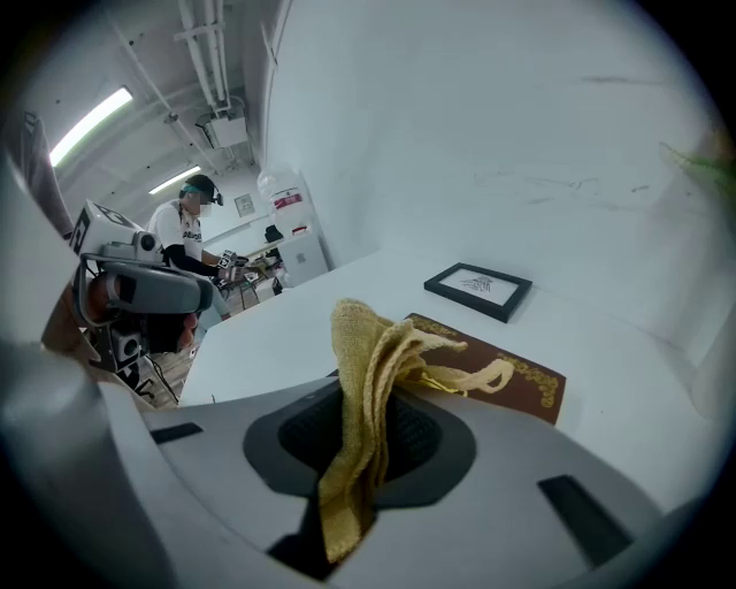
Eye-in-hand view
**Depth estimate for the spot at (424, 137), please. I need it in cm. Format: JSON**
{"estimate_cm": 27.9}

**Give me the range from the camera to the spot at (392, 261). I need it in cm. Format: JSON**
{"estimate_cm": 48.3}

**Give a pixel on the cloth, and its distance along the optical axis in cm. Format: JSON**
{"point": [362, 380], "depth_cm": 7.8}

